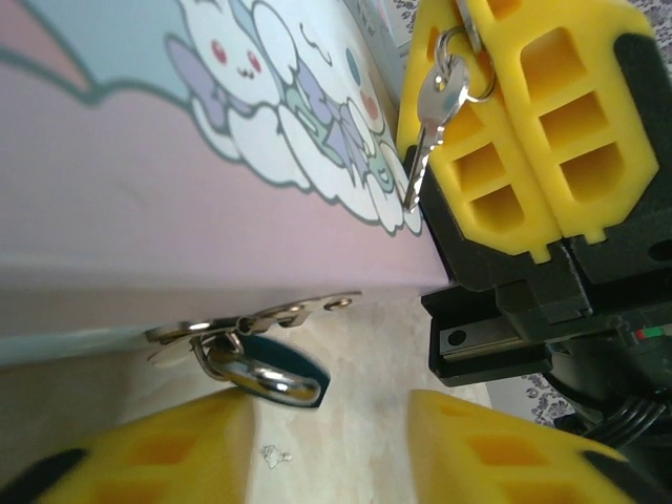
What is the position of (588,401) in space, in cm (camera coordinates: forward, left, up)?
(13.2, -8.4, -4.7)

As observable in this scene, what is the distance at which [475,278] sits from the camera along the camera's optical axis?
0.100 metres

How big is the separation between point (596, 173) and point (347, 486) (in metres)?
0.150

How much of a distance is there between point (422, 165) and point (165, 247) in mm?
67

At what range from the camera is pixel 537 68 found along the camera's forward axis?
0.266ft

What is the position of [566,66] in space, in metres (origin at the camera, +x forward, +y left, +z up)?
(0.077, -0.045, 0.036)

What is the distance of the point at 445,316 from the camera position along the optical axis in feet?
0.466

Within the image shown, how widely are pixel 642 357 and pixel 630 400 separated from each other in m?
0.019

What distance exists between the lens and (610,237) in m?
0.084

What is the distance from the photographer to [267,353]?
0.085 meters

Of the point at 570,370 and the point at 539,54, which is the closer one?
the point at 539,54

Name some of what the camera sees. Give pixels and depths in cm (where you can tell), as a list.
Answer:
- hasp (264, 316)
- tin (159, 210): 3.5 cm
- padlock (275, 376): 8.0 cm
- key (433, 117): 8.5 cm

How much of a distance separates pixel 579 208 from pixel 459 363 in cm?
6.4

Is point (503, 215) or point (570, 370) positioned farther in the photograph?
point (570, 370)

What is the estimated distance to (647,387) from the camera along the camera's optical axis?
116 mm

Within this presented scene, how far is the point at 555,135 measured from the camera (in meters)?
0.081

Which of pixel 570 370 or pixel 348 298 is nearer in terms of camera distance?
pixel 348 298

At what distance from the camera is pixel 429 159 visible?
92mm
